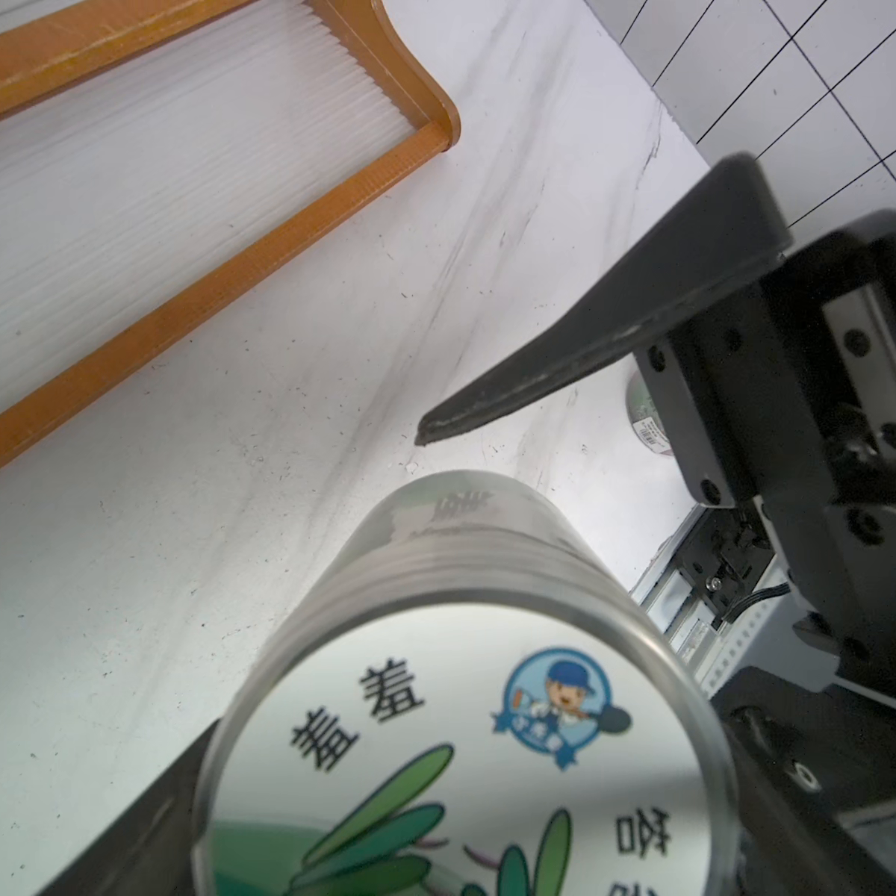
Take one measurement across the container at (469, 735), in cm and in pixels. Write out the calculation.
Actual size ≈ 6.2 cm
Opposite edges: (245, 683), (694, 683)
Size in pixels = 694 − 245 = 449 px
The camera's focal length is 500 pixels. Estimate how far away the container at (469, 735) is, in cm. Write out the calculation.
Depth = focal length × actual size / size in pixels = 500 × 6.2 / 449 = 6.9 cm
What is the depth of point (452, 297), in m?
0.40
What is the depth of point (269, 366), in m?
0.34
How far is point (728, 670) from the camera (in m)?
0.42
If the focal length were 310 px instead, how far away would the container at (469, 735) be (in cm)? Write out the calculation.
Depth = focal length × actual size / size in pixels = 310 × 6.2 / 449 = 4.3 cm
